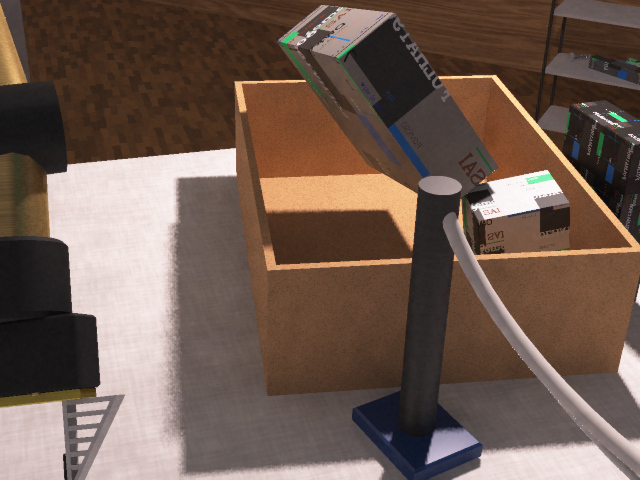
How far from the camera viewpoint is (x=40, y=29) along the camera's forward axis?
3813mm

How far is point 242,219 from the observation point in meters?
1.028

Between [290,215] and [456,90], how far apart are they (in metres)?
0.244

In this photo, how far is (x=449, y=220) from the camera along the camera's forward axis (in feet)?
2.043

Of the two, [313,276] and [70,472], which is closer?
[70,472]

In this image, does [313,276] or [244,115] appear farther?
[244,115]

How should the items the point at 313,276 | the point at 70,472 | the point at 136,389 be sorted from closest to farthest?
1. the point at 70,472
2. the point at 313,276
3. the point at 136,389

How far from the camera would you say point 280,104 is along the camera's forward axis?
107.4cm

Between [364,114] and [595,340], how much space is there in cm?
27.3

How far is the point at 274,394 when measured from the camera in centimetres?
77.7

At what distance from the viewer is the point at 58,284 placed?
0.558m

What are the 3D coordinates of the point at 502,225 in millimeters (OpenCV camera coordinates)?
(153, -12, 802)

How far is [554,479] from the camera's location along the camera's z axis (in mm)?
703

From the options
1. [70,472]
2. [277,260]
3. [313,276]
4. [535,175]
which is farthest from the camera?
[277,260]

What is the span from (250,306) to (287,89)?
291mm

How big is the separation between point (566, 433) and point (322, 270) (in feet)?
0.758

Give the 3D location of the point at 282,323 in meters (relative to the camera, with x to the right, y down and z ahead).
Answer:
(-0.029, 0.065, 0.743)

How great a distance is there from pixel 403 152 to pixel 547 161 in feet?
0.661

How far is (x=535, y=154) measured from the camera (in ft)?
3.170

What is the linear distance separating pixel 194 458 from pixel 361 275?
186 mm

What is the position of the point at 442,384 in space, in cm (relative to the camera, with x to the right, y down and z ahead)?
(10.2, 12.0, 79.6)

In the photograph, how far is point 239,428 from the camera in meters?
0.742

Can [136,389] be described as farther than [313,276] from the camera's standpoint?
Yes
